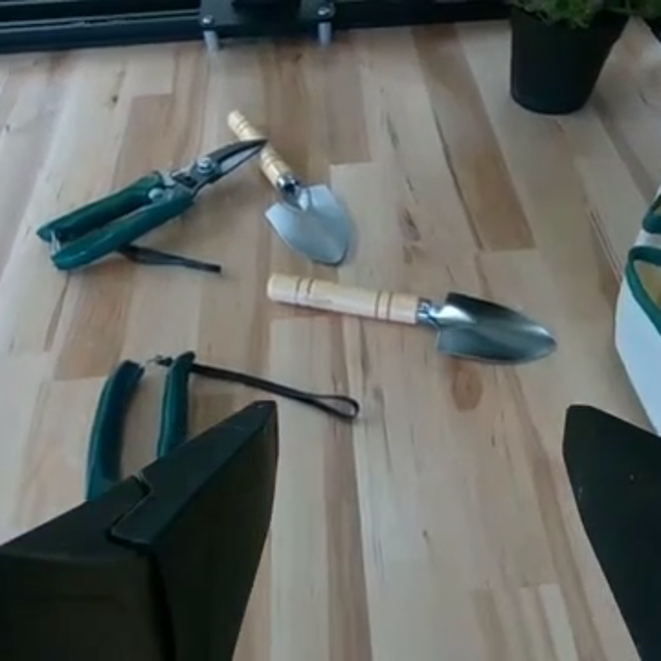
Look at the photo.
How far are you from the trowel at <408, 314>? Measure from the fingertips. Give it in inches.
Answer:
The gap is 9.9 inches.
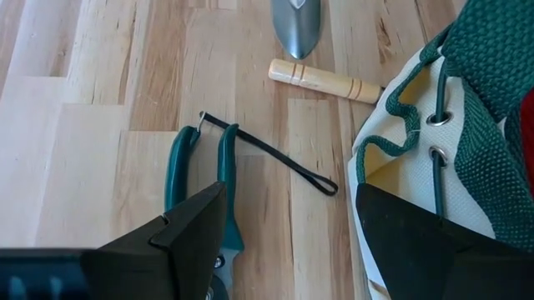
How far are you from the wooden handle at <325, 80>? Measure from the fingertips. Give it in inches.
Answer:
The gap is 5.7 inches.
